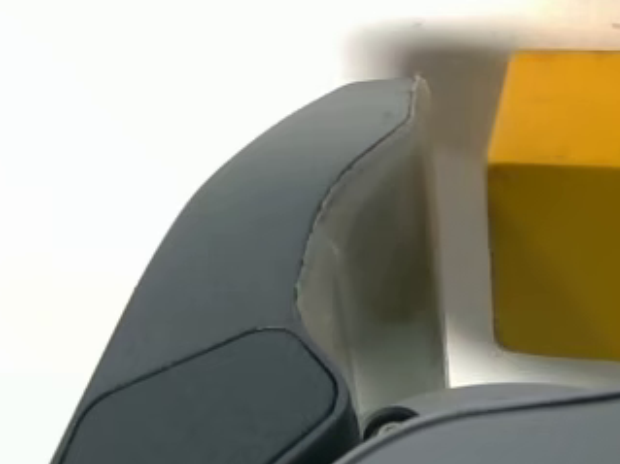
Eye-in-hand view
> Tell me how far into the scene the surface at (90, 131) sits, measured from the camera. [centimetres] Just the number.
19
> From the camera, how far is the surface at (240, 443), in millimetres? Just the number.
70
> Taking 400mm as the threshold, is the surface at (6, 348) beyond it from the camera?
no
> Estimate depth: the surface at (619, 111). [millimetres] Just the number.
113
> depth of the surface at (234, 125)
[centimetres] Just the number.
17
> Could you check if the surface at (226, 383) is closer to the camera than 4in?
yes
